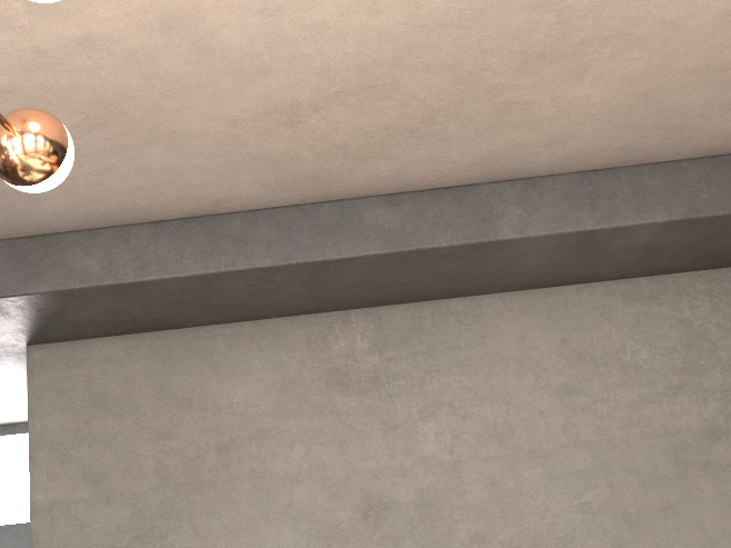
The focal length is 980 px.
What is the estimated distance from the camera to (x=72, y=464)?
5.03 metres

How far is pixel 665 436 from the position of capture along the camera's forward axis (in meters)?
5.08

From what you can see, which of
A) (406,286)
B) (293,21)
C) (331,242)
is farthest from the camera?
(406,286)

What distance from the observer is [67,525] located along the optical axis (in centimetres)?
491

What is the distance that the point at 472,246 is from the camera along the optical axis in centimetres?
469

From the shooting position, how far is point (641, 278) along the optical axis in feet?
17.7

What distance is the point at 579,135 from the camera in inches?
175

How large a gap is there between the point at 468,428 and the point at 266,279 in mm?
1319

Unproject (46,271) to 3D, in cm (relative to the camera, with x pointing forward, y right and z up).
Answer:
(462, -152, 1)

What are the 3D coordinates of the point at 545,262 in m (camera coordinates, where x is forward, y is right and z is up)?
(5.01, 0.89, 0.05)

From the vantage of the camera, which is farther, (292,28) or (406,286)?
(406,286)

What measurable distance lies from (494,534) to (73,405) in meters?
2.31

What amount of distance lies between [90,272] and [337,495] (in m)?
1.67

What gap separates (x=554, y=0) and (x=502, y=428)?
7.65 feet

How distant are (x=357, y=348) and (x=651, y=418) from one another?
1551 mm

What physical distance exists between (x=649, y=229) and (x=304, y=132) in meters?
1.74

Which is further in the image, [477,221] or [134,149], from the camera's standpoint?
[477,221]

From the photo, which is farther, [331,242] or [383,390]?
[383,390]

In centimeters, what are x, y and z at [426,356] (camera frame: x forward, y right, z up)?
(523, 32, -44)

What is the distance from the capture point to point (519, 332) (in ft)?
17.3

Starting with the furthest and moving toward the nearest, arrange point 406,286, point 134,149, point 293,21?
point 406,286, point 134,149, point 293,21

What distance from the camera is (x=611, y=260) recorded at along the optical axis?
509 cm

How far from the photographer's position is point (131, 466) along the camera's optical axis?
198 inches
